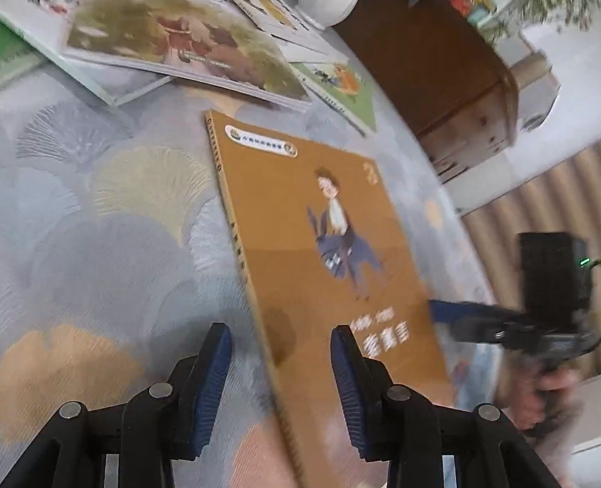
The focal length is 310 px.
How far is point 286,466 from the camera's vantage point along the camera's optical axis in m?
0.11

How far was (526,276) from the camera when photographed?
0.24 meters

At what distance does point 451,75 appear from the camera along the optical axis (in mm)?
467

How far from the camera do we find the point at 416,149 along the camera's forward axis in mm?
476

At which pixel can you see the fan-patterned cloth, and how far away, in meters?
(45, 240), 0.080 meters

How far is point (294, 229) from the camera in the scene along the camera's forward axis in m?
0.17

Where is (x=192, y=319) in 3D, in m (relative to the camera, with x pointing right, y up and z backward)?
(-0.041, -0.029, -0.110)

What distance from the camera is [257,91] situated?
0.17 meters

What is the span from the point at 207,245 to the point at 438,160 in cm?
87.2

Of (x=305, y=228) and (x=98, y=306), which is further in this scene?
(x=305, y=228)

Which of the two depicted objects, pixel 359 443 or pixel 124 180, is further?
pixel 124 180

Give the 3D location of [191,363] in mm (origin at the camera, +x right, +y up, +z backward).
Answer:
(-34, -38, -89)

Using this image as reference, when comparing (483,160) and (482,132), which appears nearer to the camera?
(482,132)

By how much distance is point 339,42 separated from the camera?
0.53m

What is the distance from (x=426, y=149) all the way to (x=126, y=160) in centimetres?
66.3

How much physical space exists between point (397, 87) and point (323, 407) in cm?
59.4

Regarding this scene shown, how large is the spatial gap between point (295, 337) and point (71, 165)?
12.5 centimetres

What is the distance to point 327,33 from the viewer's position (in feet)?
1.65
